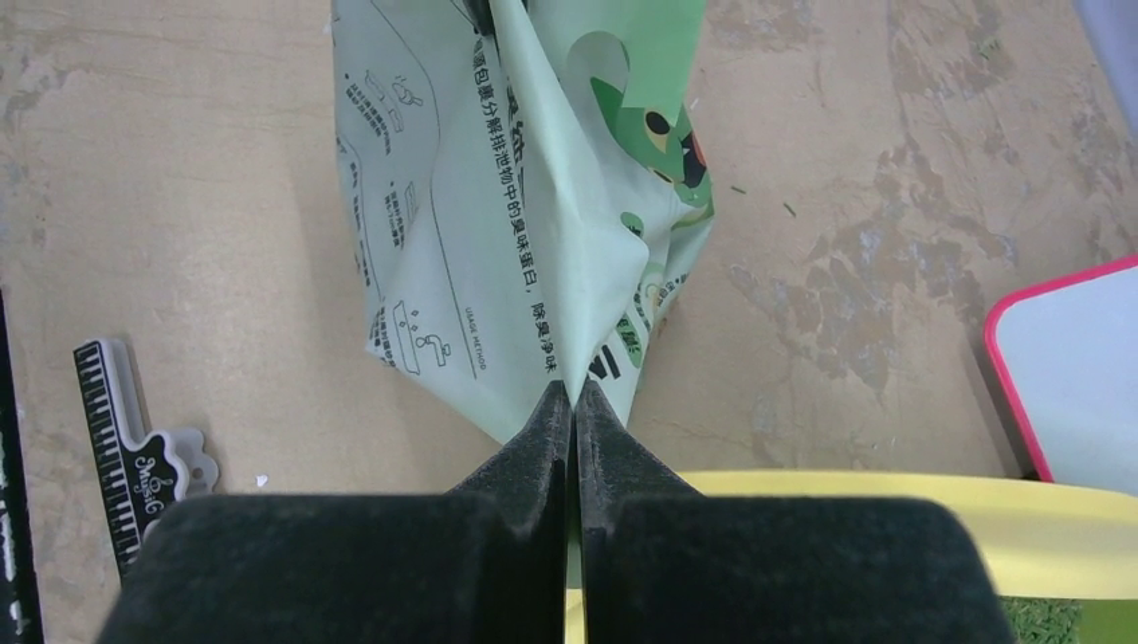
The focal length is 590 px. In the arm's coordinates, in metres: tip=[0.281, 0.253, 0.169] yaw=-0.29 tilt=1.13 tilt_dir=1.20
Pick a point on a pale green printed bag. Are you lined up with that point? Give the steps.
Pale green printed bag: pixel (510, 201)
Going straight down, the gripper lands at: (524, 430)
Gap right in the image ≈ -0.018 m
Gap up in the image ≈ 0.052 m
Image right, in the arm's axes = (cos(yaw), sin(yaw)) = (cos(-0.29), sin(-0.29)) = (0.958, -0.286)
Image up, in the arm's axes = (-sin(yaw), cos(yaw)) = (0.286, 0.958)
Move = gap right × image right + gap up × image up = -0.018 × (0.958, -0.286) + 0.052 × (0.286, 0.958) = (-0.002, 0.055) m
Goal = tip + move = (0.281, 0.253) + (-0.002, 0.055) = (0.279, 0.308) m
Distance to move = √((-0.002)² + 0.055²) = 0.055 m
Lined up (within 0.02 m)? 0.055 ≥ 0.02, so no
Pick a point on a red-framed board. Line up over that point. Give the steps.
Red-framed board: pixel (1074, 362)
Going straight down, the gripper lands at: (524, 430)
Gap right in the image ≈ 0.289 m
Gap up in the image ≈ 0.034 m
Image right, in the arm's axes = (cos(yaw), sin(yaw)) = (cos(-0.29), sin(-0.29)) = (0.958, -0.286)
Image up, in the arm's axes = (-sin(yaw), cos(yaw)) = (0.286, 0.958)
Move = gap right × image right + gap up × image up = 0.289 × (0.958, -0.286) + 0.034 × (0.286, 0.958) = (0.287, -0.050) m
Goal = tip + move = (0.281, 0.253) + (0.287, -0.050) = (0.568, 0.203) m
Distance to move = √(0.287² + (-0.050)²) = 0.291 m
Lined up to begin with (within 0.02 m)? 0.291 ≥ 0.02, so no
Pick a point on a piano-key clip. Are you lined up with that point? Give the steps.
Piano-key clip: pixel (136, 456)
Going straight down, the gripper lands at: (524, 430)
Gap right in the image ≈ -0.175 m
Gap up in the image ≈ -0.016 m
Image right, in the arm's axes = (cos(yaw), sin(yaw)) = (cos(-0.29), sin(-0.29)) = (0.958, -0.286)
Image up, in the arm's axes = (-sin(yaw), cos(yaw)) = (0.286, 0.958)
Move = gap right × image right + gap up × image up = -0.175 × (0.958, -0.286) + (-0.016) × (0.286, 0.958) = (-0.172, 0.035) m
Goal = tip + move = (0.281, 0.253) + (-0.172, 0.035) = (0.109, 0.288) m
Distance to move = √((-0.172)² + 0.035²) = 0.176 m
Lined up (within 0.02 m)? 0.176 ≥ 0.02, so no
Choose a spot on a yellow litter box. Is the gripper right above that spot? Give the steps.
Yellow litter box: pixel (1046, 530)
Going straight down, the gripper lands at: (524, 430)
Gap right in the image ≈ 0.186 m
Gap up in the image ≈ -0.044 m
Image right, in the arm's axes = (cos(yaw), sin(yaw)) = (cos(-0.29), sin(-0.29)) = (0.958, -0.286)
Image up, in the arm's axes = (-sin(yaw), cos(yaw)) = (0.286, 0.958)
Move = gap right × image right + gap up × image up = 0.186 × (0.958, -0.286) + (-0.044) × (0.286, 0.958) = (0.166, -0.095) m
Goal = tip + move = (0.281, 0.253) + (0.166, -0.095) = (0.447, 0.158) m
Distance to move = √(0.166² + (-0.095)²) = 0.191 m
Lined up (within 0.02 m)? 0.191 ≥ 0.02, so no
